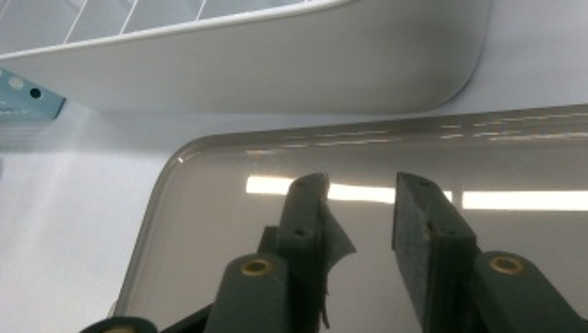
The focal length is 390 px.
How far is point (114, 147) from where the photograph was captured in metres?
0.289

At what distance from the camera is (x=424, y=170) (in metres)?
0.159

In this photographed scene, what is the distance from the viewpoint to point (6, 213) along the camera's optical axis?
33.4cm

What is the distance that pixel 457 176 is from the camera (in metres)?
0.151

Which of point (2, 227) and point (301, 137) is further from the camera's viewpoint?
point (2, 227)

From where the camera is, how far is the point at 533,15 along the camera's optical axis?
16.1cm

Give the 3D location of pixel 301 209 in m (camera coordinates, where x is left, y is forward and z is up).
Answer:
(-0.002, 0.087, -0.010)

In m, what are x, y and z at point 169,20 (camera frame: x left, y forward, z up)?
(0.074, 0.238, 0.087)

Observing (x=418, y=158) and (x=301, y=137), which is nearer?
(x=418, y=158)

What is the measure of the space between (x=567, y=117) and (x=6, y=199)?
404mm

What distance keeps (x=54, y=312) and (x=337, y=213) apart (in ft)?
0.656

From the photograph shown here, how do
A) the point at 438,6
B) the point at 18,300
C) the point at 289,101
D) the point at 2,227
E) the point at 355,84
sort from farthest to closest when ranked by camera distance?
1. the point at 2,227
2. the point at 18,300
3. the point at 289,101
4. the point at 355,84
5. the point at 438,6

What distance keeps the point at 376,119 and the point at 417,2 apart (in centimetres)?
7.5

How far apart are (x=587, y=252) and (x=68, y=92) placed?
0.985 ft

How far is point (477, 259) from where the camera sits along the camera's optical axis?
69 millimetres

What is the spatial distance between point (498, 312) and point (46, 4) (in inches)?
13.65

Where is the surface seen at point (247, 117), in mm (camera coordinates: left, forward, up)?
(27, 228, 28)

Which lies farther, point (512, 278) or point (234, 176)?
point (234, 176)

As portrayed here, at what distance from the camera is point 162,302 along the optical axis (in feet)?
0.673

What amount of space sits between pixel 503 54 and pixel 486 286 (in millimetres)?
135

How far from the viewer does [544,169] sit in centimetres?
13.5

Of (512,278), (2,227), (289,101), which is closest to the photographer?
(512,278)

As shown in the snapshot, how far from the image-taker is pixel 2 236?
1.057 ft
